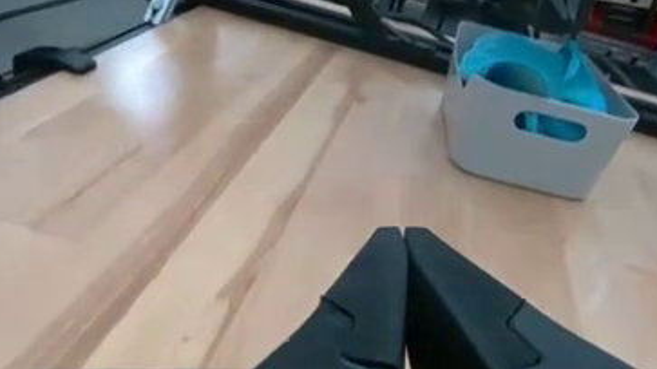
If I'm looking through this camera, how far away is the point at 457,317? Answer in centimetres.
around 7.0 centimetres
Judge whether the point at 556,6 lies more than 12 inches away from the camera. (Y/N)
Y
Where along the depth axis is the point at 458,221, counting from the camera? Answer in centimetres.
around 41.2 centimetres
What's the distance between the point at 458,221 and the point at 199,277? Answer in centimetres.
around 19.0 centimetres
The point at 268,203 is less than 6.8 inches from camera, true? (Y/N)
N
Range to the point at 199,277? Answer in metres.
around 0.309 metres
